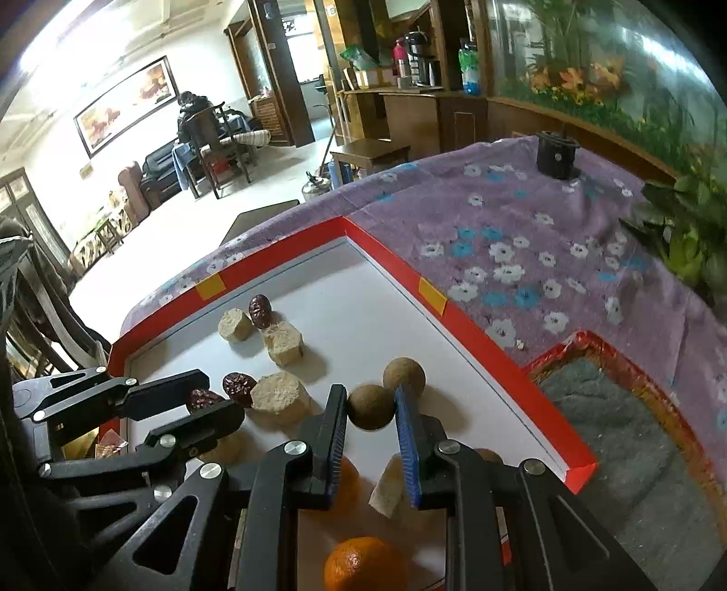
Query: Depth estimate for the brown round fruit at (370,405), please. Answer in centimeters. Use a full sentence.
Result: In this image, the depth of the brown round fruit at (370,405) is roughly 10.7 centimeters.
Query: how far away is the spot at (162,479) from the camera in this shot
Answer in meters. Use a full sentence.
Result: Seen from the camera, the spot at (162,479) lies at a depth of 0.069 meters.
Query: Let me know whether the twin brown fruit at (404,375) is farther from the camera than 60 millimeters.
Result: Yes
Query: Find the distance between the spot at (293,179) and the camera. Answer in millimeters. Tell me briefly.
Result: The depth of the spot at (293,179) is 2245 millimeters.
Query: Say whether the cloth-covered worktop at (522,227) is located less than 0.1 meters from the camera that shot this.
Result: No
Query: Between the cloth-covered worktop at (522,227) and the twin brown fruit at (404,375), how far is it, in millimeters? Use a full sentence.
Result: The estimated distance from the cloth-covered worktop at (522,227) to the twin brown fruit at (404,375) is 205 millimeters.
